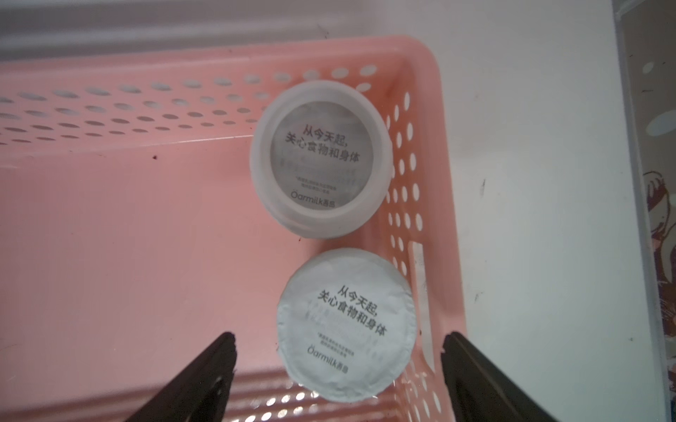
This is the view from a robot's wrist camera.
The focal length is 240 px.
For someone facing the lens head-on, which arm, left or right, would have to reach across their body to touch the basket at (x=149, y=258)? Format: JSON Answer: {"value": "left"}
Which side of centre would the basket at (x=149, y=258) appear on in a copy of this photo wrongly mirrored left-to-right twice, right or left? Format: JSON Answer: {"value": "left"}
